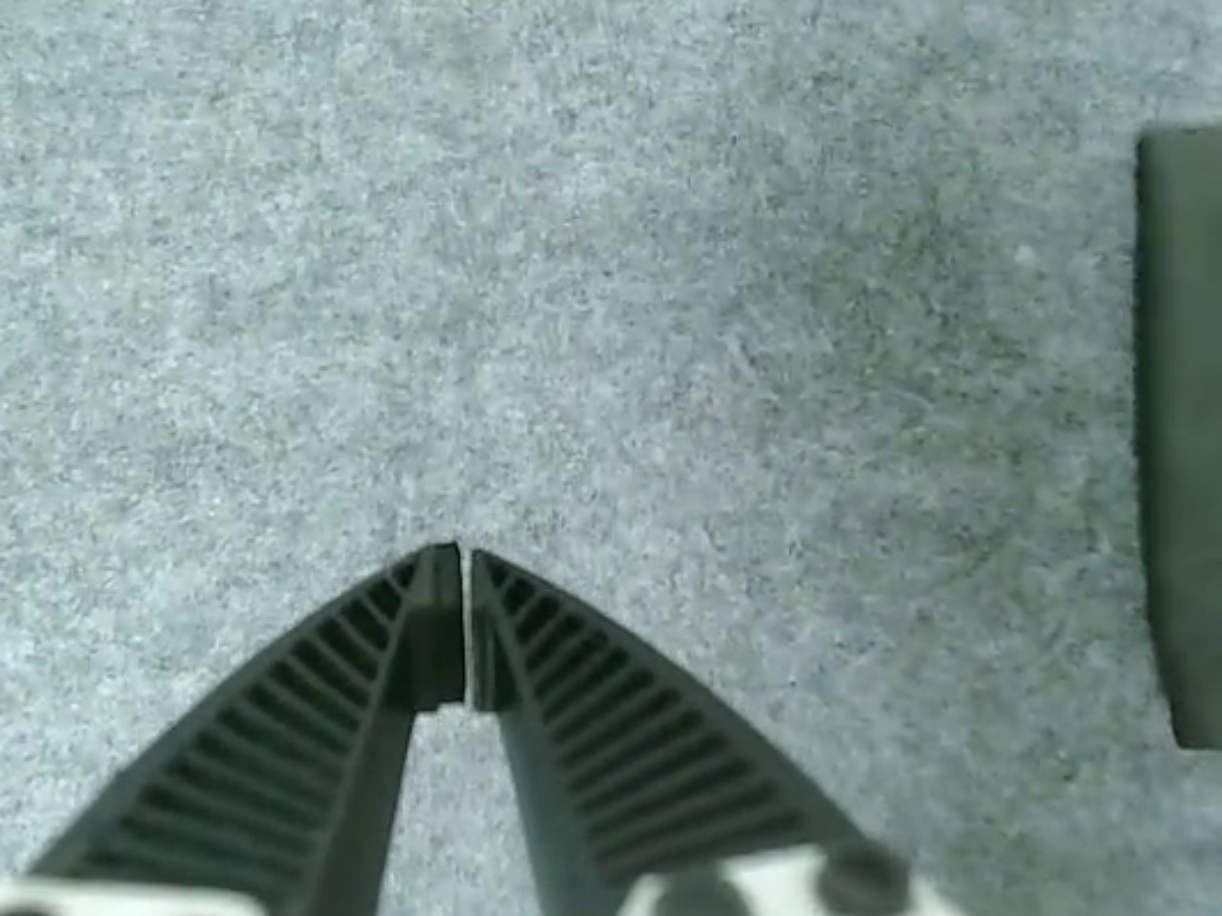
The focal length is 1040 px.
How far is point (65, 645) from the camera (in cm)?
29.8
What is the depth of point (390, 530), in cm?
29.2
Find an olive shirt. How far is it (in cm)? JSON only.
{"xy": [1202, 429], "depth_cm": 27.7}
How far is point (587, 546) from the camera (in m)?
0.287
